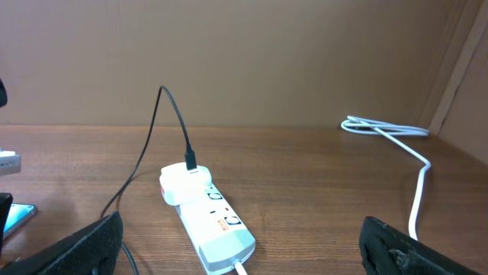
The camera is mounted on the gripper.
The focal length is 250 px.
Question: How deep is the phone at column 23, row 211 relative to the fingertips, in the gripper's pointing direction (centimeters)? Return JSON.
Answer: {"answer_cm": 18.9}

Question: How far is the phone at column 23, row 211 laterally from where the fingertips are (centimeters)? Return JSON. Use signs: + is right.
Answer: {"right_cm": -30.0}

